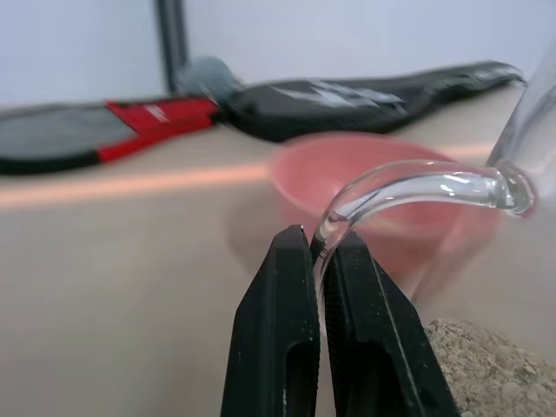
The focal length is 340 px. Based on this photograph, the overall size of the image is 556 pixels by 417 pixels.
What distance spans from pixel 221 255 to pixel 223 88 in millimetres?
341

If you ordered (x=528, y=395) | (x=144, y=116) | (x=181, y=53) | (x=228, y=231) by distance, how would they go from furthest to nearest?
(x=181, y=53) → (x=144, y=116) → (x=228, y=231) → (x=528, y=395)

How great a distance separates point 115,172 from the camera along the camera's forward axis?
0.319m

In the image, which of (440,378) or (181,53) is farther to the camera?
(181,53)

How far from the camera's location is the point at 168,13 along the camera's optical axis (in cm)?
71.4

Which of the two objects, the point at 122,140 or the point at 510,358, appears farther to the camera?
the point at 122,140

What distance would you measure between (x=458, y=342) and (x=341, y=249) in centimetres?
9.9

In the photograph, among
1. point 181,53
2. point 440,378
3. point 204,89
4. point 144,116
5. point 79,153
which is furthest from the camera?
point 181,53

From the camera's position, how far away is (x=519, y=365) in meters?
0.132

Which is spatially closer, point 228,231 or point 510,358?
point 510,358

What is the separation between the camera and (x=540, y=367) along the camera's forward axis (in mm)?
132

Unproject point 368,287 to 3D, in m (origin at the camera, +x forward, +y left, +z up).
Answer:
(0.067, -0.018, -0.015)

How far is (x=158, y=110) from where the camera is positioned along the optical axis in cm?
41.3

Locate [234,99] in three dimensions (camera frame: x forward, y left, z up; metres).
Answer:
(0.450, 0.055, 0.146)

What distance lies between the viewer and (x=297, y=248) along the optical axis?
2.96 inches

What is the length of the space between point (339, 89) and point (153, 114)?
0.897ft

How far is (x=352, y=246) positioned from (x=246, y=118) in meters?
0.359

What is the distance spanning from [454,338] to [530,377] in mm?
28

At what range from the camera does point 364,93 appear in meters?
0.492

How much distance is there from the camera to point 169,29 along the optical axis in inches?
28.62

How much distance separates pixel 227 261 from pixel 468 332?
0.447ft

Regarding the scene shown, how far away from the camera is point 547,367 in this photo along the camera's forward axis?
0.432ft

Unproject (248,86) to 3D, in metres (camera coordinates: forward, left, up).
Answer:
(0.511, 0.043, 0.185)
